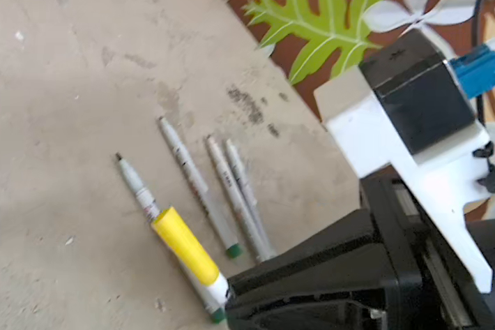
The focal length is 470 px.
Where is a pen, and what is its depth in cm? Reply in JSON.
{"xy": [218, 220], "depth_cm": 38.1}
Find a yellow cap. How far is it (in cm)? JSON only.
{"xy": [171, 229], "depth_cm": 21.2}
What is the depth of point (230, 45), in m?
0.635
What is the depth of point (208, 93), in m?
0.515
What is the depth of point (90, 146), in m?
0.351
